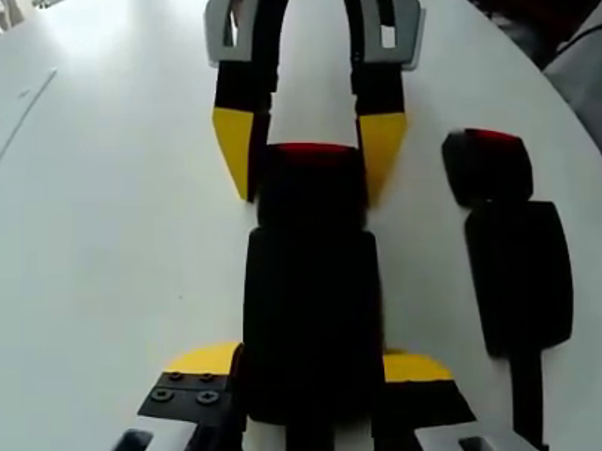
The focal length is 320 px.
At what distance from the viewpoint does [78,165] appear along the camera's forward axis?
0.626 ft

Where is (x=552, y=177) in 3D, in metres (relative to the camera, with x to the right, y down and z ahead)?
(0.195, -0.033, 0.186)

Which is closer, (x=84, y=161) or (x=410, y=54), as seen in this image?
(x=410, y=54)

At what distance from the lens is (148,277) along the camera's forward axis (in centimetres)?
15.3

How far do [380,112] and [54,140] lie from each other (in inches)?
10.34

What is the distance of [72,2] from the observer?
436 mm

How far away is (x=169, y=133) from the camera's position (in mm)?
203

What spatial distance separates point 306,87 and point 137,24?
27.7cm

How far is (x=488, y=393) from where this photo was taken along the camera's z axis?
0.399 ft

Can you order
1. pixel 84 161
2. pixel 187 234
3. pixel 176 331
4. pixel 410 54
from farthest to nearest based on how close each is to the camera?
pixel 84 161 → pixel 187 234 → pixel 176 331 → pixel 410 54

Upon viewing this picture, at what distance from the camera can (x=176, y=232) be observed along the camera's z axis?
166 mm

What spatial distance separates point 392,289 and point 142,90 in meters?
0.249

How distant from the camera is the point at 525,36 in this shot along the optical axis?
0.501 meters

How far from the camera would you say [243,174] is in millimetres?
153

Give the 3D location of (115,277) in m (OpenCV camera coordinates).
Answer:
(-0.103, 0.031, 0.152)

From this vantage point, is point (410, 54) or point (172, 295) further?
point (172, 295)

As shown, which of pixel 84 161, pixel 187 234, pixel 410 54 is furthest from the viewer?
pixel 84 161

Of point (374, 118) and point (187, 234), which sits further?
point (187, 234)

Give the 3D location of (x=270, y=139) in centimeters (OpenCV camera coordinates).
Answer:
(-2.0, -5.6, 19.9)

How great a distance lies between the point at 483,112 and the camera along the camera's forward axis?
218mm

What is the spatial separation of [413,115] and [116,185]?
21.4 centimetres

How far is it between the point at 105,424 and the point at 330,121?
0.756 feet

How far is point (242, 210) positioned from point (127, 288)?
7.8 centimetres
